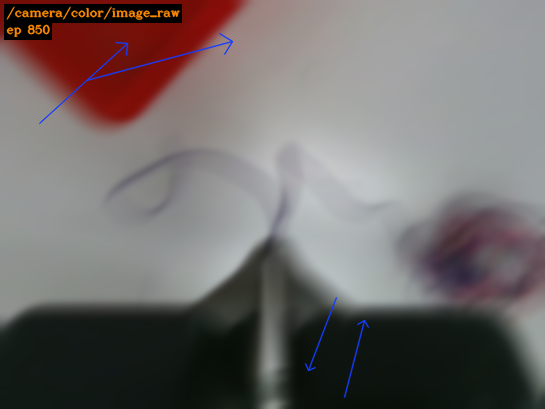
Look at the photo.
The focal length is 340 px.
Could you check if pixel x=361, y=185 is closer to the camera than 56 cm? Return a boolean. true
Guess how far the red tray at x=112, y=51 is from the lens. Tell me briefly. Close to 24.7 cm.
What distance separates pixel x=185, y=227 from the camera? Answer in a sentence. I'd estimate 28.3 cm.
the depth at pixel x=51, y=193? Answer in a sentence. The depth is 26.7 cm.
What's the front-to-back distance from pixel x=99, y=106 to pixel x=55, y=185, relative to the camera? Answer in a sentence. Pixel x=55, y=185 is farther by 8.0 cm.
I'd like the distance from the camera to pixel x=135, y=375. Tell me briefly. Roughly 3.0 cm from the viewpoint.
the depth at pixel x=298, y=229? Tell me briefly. Approximately 29.3 cm.
